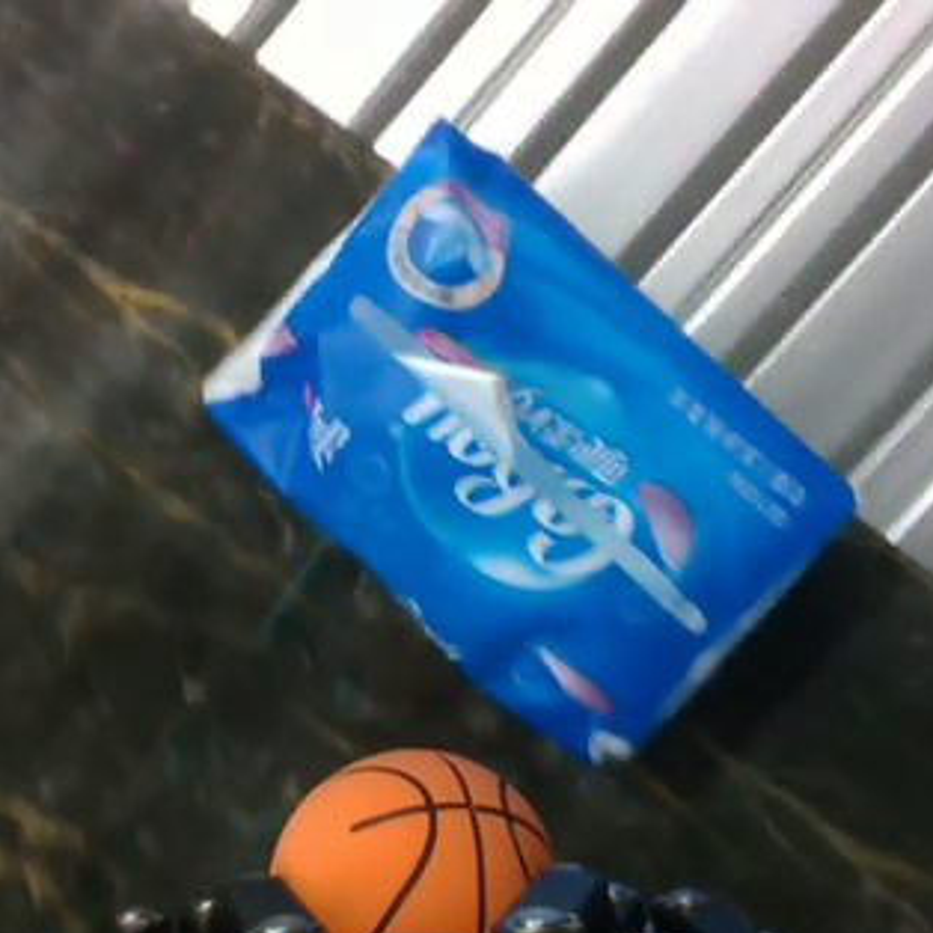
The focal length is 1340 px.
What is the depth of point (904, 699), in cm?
36.9
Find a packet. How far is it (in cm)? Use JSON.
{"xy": [479, 411], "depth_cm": 31.1}
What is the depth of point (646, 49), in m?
0.363
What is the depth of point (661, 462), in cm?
32.1
